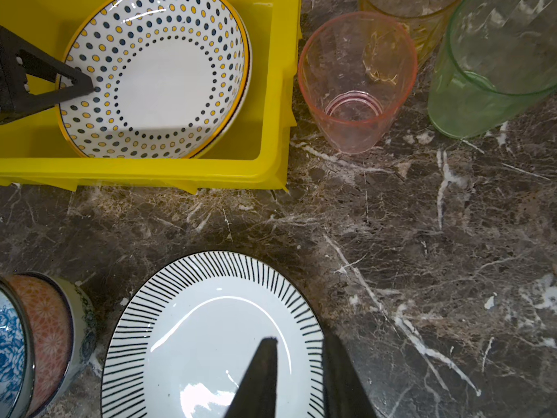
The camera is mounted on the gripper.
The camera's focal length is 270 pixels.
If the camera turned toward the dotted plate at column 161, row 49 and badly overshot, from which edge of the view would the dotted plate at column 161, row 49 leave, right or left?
Right
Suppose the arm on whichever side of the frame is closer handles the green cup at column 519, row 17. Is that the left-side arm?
No
